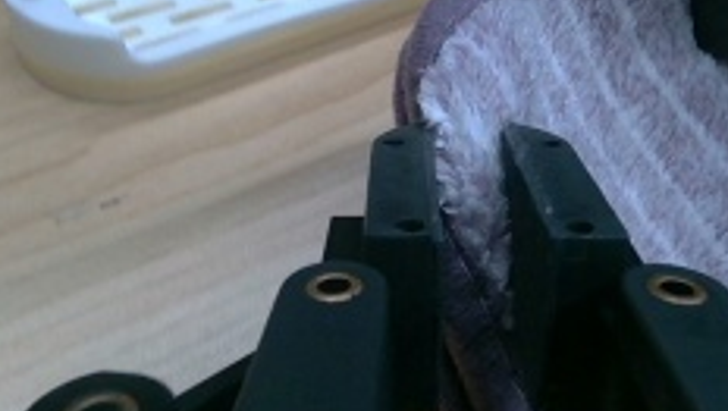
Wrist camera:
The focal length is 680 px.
Question: Could you estimate how far the spot at (265, 224) is from the camera?
[a] 4.2 cm
[b] 11.2 cm
[c] 6.8 cm
[d] 18.5 cm
Answer: d

Question: Which would the camera see as farther away: the spot at (676, 324) or the spot at (619, 48)?
[a] the spot at (676, 324)
[b] the spot at (619, 48)
Answer: b

Question: Give me the range from the camera to the spot at (26, 98).
[a] 2.9 cm
[b] 10.6 cm
[c] 5.5 cm
[d] 20.1 cm
Answer: d

